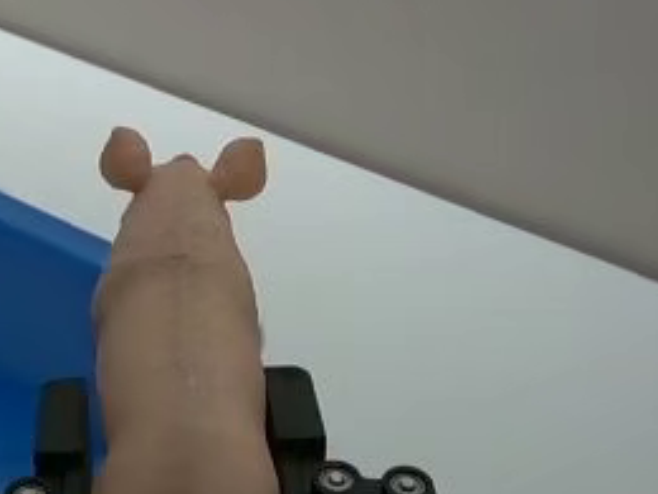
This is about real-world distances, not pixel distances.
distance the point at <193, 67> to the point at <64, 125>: 4 inches
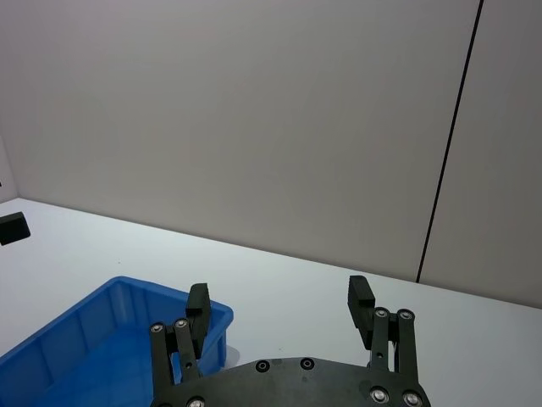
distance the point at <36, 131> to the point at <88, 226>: 10 inches
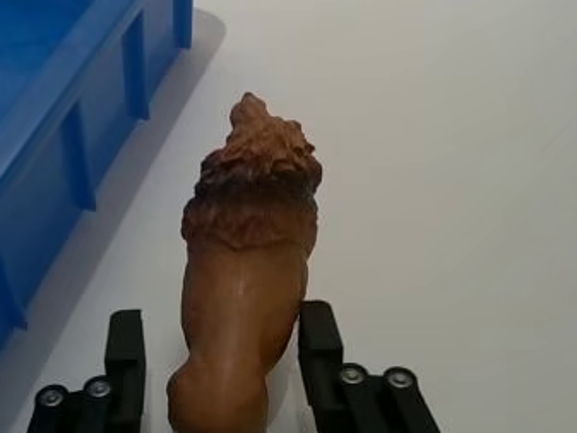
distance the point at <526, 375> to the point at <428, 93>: 5 inches
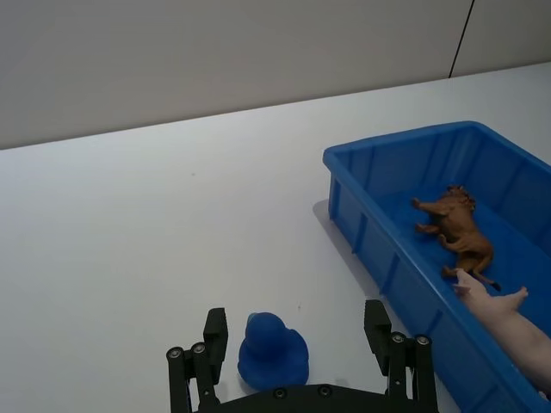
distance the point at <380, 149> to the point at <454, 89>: 14 inches
